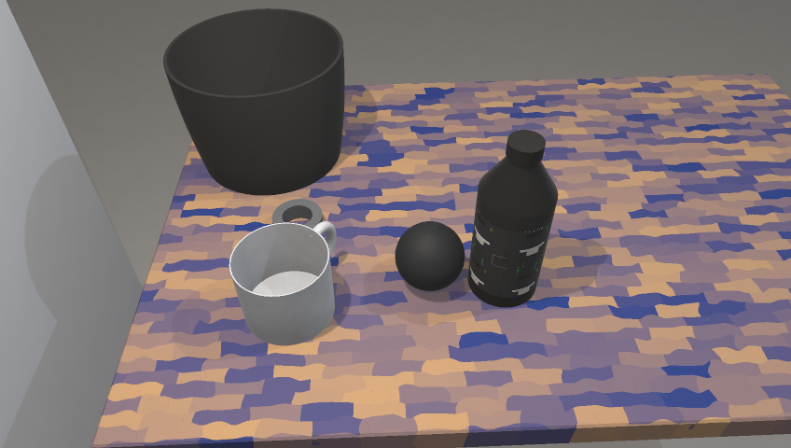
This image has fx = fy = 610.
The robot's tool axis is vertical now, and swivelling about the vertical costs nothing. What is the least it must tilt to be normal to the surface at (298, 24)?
89°
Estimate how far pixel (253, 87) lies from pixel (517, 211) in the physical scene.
44 cm
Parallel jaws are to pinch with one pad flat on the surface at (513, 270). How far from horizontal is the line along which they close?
0°
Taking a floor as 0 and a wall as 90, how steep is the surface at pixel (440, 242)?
24°
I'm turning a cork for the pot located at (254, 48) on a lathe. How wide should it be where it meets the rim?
18 cm
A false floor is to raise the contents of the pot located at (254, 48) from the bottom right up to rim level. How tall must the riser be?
13 cm
